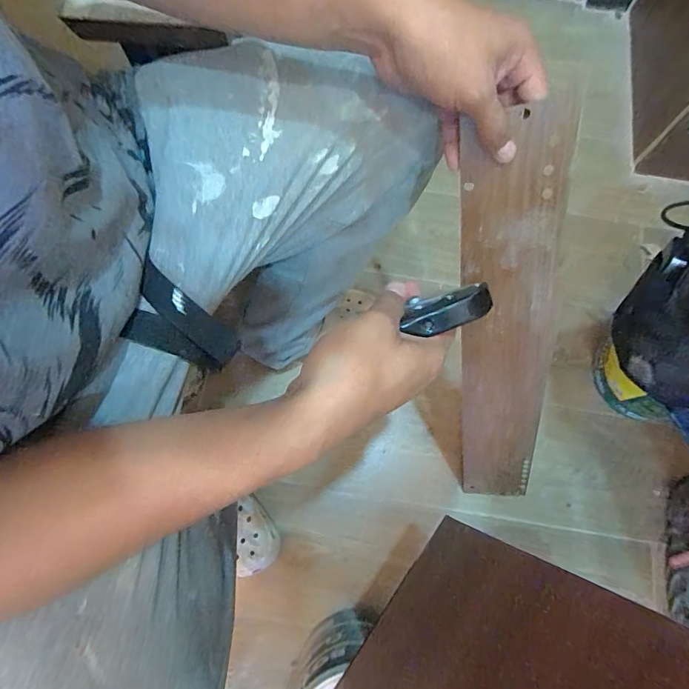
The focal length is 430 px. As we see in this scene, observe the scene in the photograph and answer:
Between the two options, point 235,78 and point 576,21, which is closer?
point 235,78

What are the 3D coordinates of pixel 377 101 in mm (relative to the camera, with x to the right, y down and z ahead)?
(28, -206, 361)

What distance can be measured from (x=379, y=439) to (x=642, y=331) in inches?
16.59

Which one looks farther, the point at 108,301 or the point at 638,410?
the point at 638,410

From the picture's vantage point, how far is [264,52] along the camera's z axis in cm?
37.5

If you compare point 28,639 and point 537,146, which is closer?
point 28,639

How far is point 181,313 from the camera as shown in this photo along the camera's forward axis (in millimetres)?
339

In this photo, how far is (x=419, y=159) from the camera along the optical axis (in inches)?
15.65

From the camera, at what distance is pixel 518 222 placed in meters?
0.37

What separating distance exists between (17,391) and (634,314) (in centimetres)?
59.0

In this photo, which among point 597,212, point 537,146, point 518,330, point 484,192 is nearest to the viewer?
point 537,146

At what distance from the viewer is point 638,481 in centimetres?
74.6

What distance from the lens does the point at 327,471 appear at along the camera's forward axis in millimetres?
721

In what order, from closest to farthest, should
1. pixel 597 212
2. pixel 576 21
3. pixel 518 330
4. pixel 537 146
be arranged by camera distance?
pixel 537 146 < pixel 518 330 < pixel 597 212 < pixel 576 21

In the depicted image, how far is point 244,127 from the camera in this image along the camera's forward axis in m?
0.36

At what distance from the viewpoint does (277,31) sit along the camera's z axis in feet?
0.97

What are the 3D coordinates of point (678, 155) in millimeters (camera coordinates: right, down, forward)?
(705, -400, 900)

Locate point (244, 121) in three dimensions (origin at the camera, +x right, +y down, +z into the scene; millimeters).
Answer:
(-85, -191, 364)

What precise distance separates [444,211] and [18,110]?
0.77 metres

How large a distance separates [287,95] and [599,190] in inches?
32.37

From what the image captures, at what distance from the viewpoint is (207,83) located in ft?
1.21

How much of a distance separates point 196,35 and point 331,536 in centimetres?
67.8

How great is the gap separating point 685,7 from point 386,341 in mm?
1351
